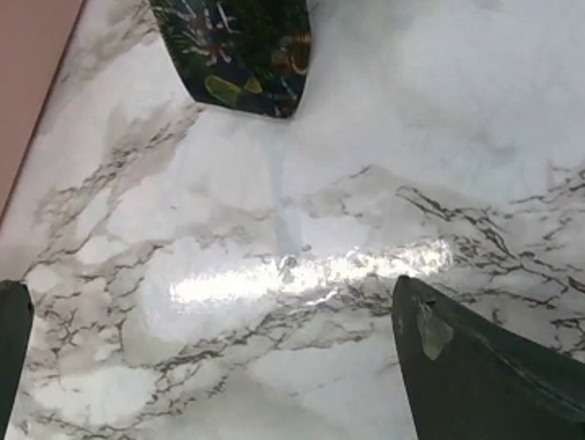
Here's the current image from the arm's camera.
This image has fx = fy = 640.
1. Which is closer to where the photo was taken from, pixel [140, 396] or pixel [171, 18]?
Pixel [171, 18].
2. Find the distance between pixel [453, 421] and the camera.
11.5 centimeters.
3. Less than 10 centimeters from the camera: is that where pixel [375, 220] is?
No.
4. Pixel [264, 422] closer than 12 centimeters to the lens?
No.
5. Which sits further from the lens, pixel [124, 64] or pixel [329, 77]?
Pixel [124, 64].
6. Quick check: how far is pixel [329, 77] from pixel [124, 64]?
10.3 centimeters.
7. How far does pixel [375, 220] sit from pixel [264, 422]?
8.8 centimeters.
